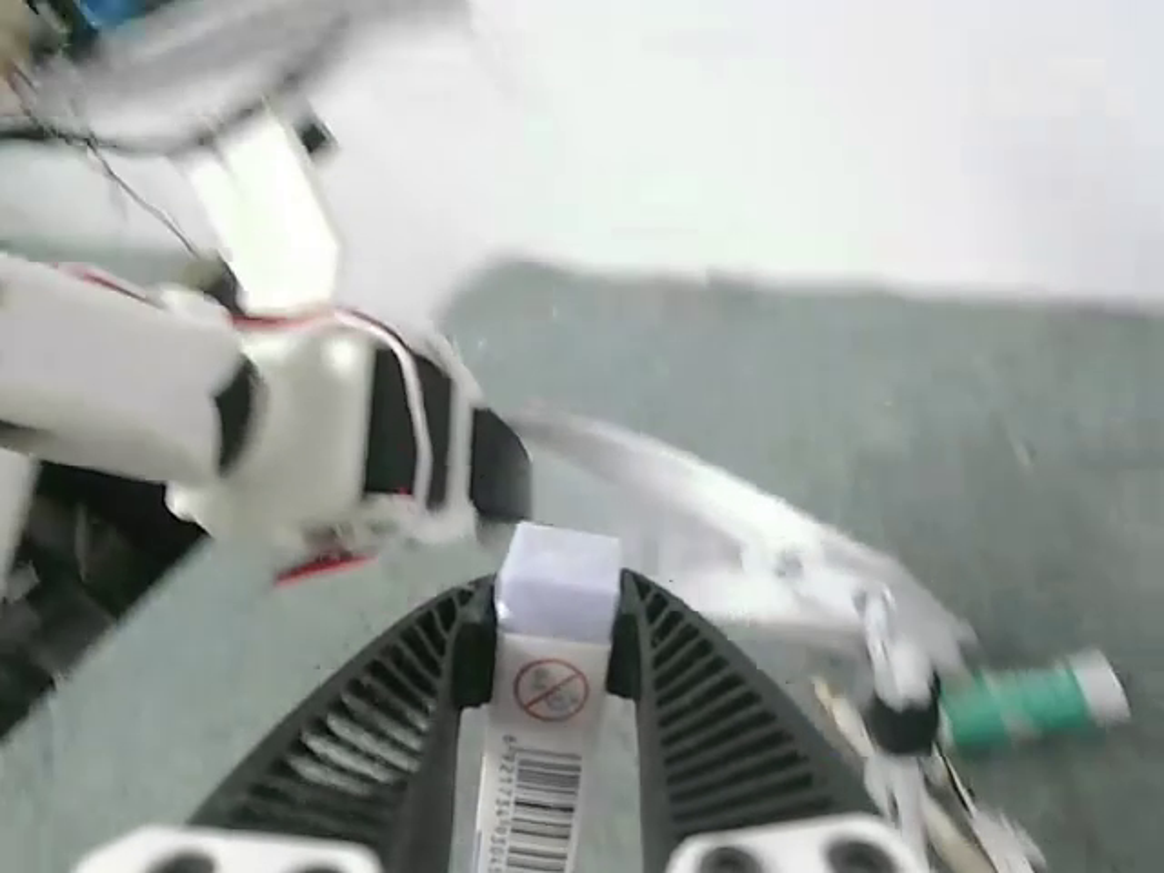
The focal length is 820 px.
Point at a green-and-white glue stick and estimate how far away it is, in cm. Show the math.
Pixel: (995, 710)
Edges: (1024, 672), (1038, 736)
Span in pixels = √((1038 − 1024)² + (736 − 672)²) = 66 px
Real span ≈ 2.4 cm
Distance = focal length × real span / span in pixels = 820 × 2.4 / 66 = 29.8 cm
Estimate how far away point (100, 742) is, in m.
0.494
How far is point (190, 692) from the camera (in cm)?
49.9
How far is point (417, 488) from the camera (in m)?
0.174
